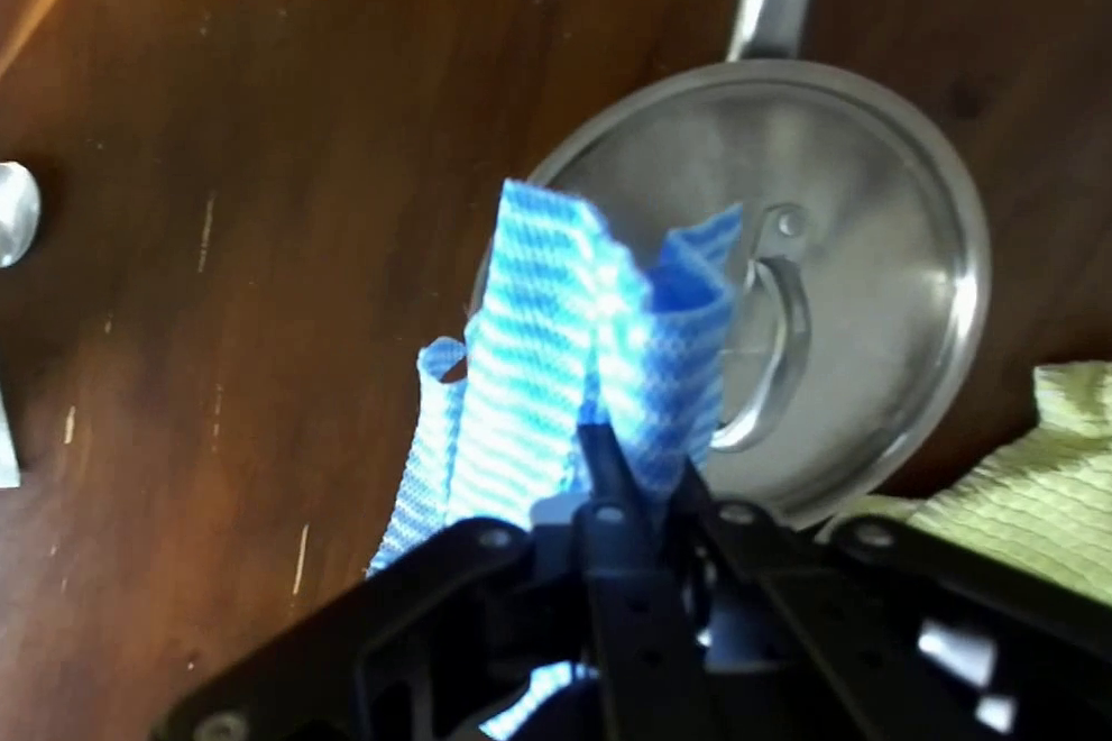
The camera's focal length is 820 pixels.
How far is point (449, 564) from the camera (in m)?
0.114
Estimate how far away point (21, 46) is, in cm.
32.9
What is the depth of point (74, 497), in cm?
41.4
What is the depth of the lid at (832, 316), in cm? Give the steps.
Real size: about 16.5 cm
Edge pixels: (686, 72), (914, 452)
Size in pixels = sqrt((914 - 686)^2 + (452 - 72)^2) = 443 px
Depth = focal length * real size / size in pixels = 820 * 16.5 / 443 = 30.5 cm
